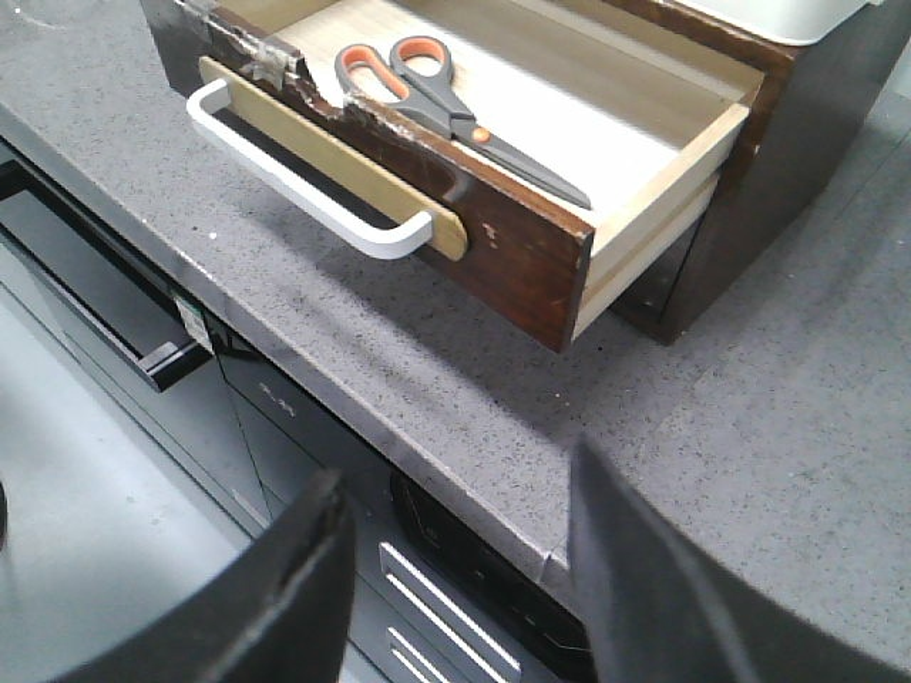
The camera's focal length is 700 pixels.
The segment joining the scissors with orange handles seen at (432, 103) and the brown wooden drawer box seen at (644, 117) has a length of 13.2 centimetres.
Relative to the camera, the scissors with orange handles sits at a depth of 43.0 centimetres.
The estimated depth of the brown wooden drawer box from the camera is 43.9 centimetres.
